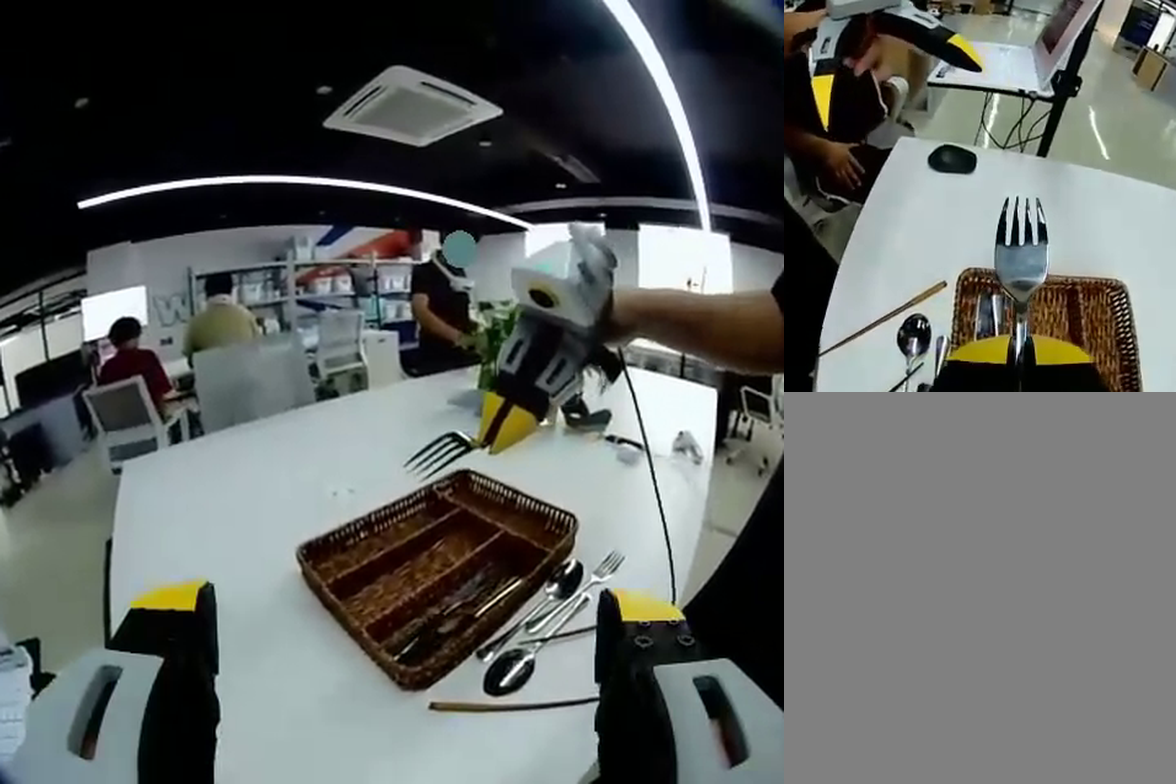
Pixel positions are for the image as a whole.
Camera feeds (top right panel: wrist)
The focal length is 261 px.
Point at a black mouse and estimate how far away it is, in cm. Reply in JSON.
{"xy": [952, 159], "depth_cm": 50.1}
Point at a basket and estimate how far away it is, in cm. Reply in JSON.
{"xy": [1107, 315], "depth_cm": 38.7}
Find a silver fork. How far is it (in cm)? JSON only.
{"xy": [1021, 256], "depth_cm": 14.1}
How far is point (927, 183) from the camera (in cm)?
47.9
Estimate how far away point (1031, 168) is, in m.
0.570
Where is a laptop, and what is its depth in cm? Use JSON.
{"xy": [1027, 51], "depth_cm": 67.0}
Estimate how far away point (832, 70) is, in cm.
14.3
